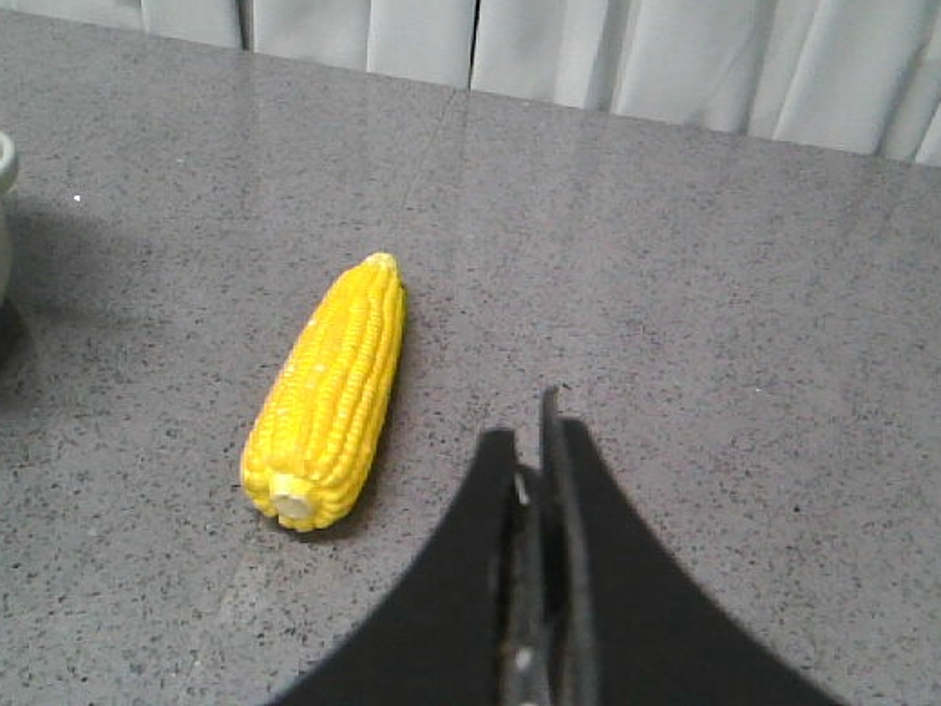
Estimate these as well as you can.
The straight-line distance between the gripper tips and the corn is 26.0cm.
